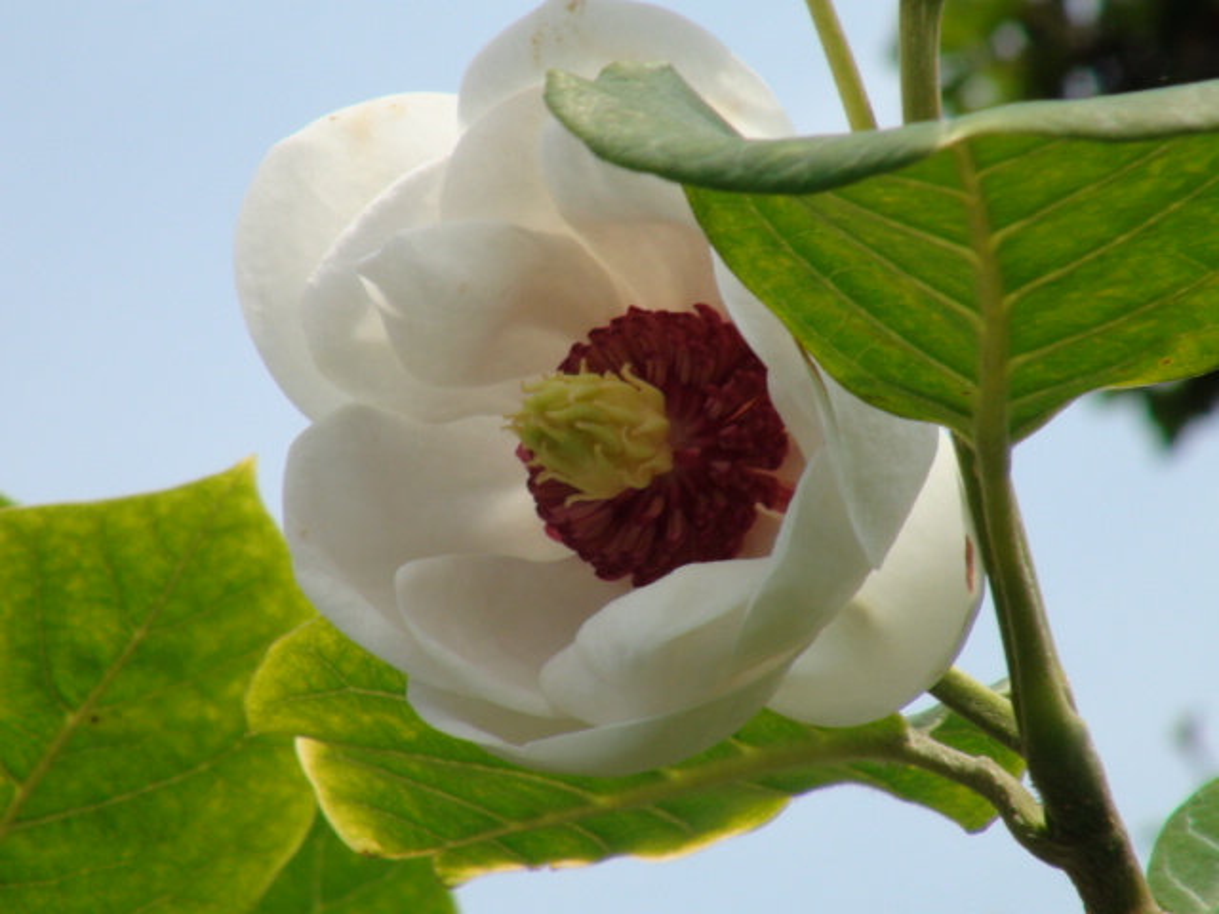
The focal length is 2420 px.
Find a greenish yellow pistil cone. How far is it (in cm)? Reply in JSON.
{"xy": [595, 433], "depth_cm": 29.1}
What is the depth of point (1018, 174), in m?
0.222
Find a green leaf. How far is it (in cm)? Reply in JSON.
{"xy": [545, 810], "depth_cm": 30.7}
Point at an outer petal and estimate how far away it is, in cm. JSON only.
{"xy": [591, 741], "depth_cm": 24.0}
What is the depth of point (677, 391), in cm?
31.0
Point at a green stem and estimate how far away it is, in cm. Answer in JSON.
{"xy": [1029, 627], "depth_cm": 25.5}
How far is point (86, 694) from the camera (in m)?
0.328
